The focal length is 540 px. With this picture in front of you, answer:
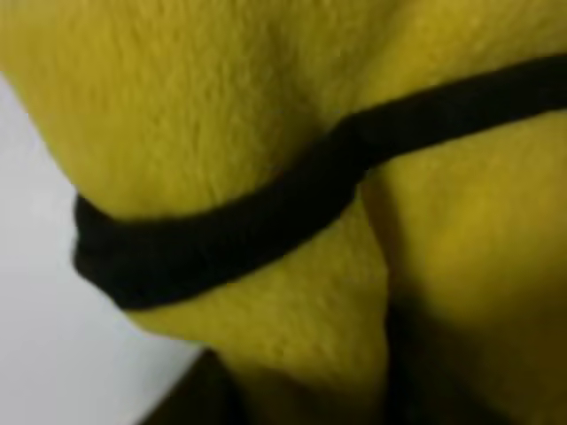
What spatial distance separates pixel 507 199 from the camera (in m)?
0.10

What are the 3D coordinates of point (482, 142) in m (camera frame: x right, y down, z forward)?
(0.035, -0.013, 0.097)

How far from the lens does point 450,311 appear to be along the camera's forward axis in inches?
4.21

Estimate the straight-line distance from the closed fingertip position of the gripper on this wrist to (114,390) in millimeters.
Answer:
49

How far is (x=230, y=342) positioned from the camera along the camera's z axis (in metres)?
0.09

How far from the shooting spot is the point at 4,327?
133 mm

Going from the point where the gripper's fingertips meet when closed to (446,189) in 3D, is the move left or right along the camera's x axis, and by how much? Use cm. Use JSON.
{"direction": "right", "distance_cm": 2.6}

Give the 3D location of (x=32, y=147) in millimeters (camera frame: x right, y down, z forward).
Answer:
(-60, -16, 128)

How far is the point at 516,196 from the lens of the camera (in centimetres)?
9.9

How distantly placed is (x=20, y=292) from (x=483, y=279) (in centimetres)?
10.6

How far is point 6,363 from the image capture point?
0.13 metres

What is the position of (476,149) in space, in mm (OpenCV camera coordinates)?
(34, -12, 97)

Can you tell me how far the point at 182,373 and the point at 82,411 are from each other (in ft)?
0.09

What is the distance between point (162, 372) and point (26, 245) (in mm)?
45

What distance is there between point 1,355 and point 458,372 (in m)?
0.11

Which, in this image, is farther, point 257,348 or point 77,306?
point 77,306

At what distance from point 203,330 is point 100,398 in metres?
0.06

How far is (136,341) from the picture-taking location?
0.433ft

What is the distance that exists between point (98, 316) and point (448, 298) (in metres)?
0.08

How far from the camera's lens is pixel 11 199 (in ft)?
0.42

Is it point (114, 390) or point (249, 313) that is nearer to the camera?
point (249, 313)

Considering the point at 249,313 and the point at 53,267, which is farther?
the point at 53,267

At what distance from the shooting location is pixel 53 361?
0.13m

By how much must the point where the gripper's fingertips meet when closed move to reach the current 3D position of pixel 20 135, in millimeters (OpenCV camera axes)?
(-66, -49, 4)
